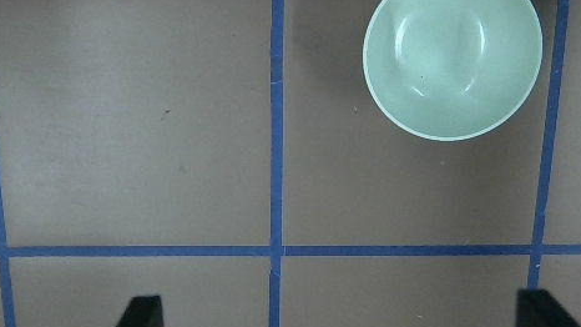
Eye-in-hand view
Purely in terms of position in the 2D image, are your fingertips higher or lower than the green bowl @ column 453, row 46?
Lower.

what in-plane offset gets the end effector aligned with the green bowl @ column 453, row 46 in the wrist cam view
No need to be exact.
12 cm right and 6 cm up.

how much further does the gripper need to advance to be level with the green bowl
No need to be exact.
33 cm.

